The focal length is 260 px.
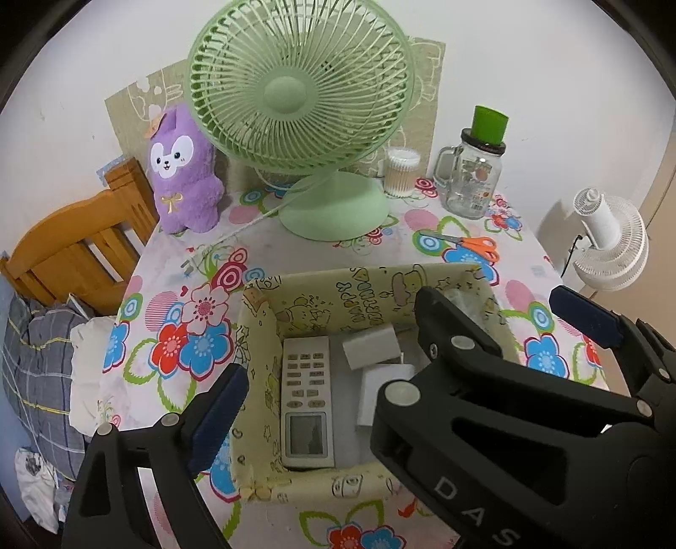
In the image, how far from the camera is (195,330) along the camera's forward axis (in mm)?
280

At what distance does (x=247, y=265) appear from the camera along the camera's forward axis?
338 mm

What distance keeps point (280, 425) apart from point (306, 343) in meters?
0.081

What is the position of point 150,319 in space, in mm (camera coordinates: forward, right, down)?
(288, -264, 33)

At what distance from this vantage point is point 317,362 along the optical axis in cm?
22.8

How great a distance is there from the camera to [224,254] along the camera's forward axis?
35.0 centimetres

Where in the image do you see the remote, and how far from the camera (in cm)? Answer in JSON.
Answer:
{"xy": [305, 401], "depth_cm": 20.9}

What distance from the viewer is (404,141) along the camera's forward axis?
412 mm

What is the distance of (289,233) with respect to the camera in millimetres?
371

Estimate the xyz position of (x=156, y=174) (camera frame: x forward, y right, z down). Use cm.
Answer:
(30.4, -29.6, -19.3)

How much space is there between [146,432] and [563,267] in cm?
85.1

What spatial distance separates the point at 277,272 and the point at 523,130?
0.581 m

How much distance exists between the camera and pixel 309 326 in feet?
0.794

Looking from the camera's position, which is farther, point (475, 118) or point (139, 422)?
point (475, 118)

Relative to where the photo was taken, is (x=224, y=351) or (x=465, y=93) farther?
(x=465, y=93)

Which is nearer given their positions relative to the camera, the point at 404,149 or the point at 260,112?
the point at 260,112

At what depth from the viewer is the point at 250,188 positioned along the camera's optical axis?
0.451m

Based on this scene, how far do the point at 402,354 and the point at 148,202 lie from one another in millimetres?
526
